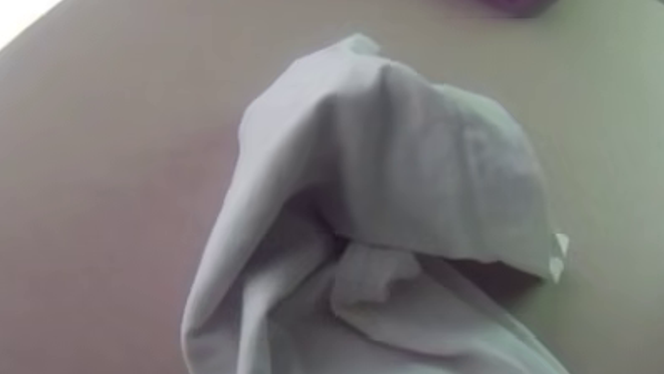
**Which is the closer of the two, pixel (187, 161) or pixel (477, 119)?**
pixel (477, 119)

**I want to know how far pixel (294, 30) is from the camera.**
425mm

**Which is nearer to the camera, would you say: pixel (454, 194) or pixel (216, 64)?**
pixel (454, 194)

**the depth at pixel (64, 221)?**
294mm

